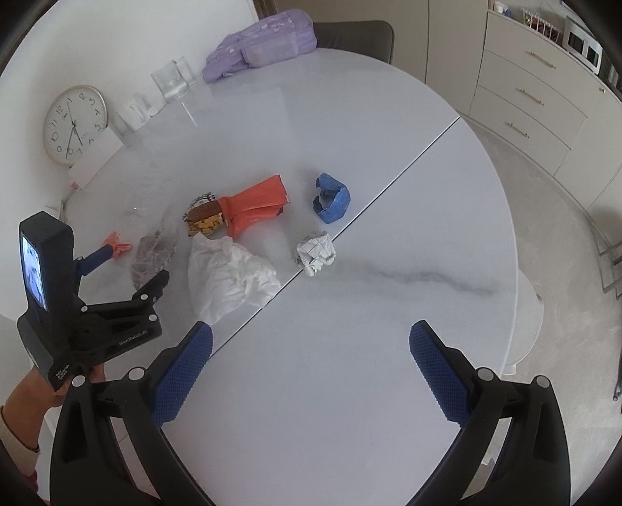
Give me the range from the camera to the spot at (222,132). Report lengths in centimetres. 35.9 centimetres
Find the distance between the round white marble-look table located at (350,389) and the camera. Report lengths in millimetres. 174 millimetres
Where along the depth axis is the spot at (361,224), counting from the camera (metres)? 0.235 metres
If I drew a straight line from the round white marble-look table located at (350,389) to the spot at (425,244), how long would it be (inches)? 5.9 inches
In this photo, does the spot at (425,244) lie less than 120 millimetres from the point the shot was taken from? No
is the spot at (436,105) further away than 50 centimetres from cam No
